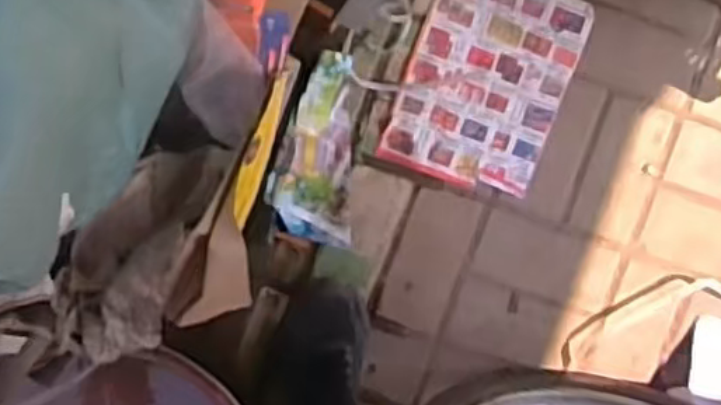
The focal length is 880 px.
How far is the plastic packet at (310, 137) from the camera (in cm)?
113.0
